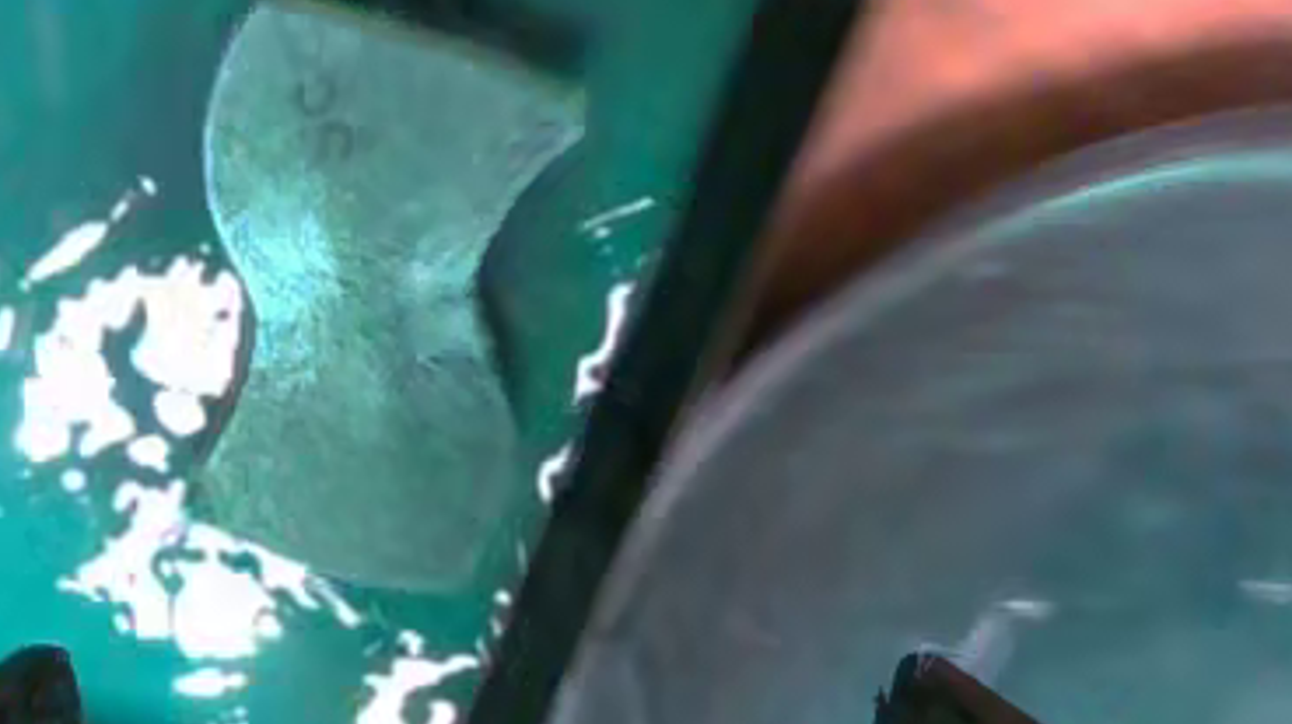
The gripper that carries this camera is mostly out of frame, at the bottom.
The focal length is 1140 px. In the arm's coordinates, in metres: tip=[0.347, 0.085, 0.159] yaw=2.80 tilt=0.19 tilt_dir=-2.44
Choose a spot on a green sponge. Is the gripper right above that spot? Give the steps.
Green sponge: pixel (383, 131)
Where the gripper would land: (410, 272)
Offset right in the image ≈ -0.005 m
Offset up in the image ≈ 0.029 m
Image right, in the arm's axes = (cos(yaw), sin(yaw)) = (cos(2.80), sin(2.80)) = (-0.942, 0.335)
Image up, in the arm's axes = (-sin(yaw), cos(yaw)) = (-0.335, -0.942)
Move = offset right × image right + offset up × image up = -0.005 × (-0.942, 0.335) + 0.029 × (-0.335, -0.942) = (-0.005, -0.029) m
Goal = tip + move = (0.347, 0.085) + (-0.005, -0.029) = (0.342, 0.056) m
Length of the move = √((-0.005)² + (-0.029)²) = 0.029 m
Lined up (within 0.02 m)? 0.029 ≥ 0.02, so no
